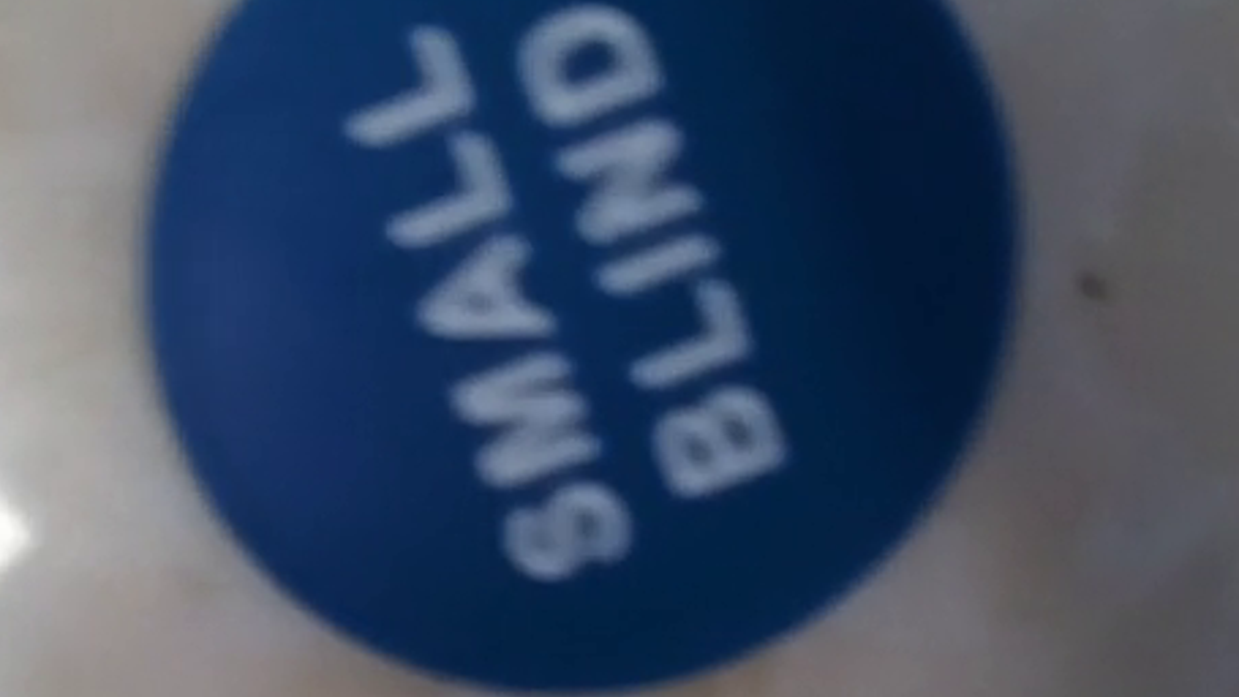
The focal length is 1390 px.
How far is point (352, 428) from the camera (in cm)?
7.7
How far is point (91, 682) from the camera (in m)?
0.084
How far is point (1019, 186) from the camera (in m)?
0.076
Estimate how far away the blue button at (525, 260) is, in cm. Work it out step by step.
Real span ≈ 4.8 cm
Edges: (151, 260), (1014, 260)
Span in pixels = 1014 − 151 = 863 px
Depth = focal length × real span ÷ span in pixels = 1390 × 4.8 ÷ 863 = 7.7 cm
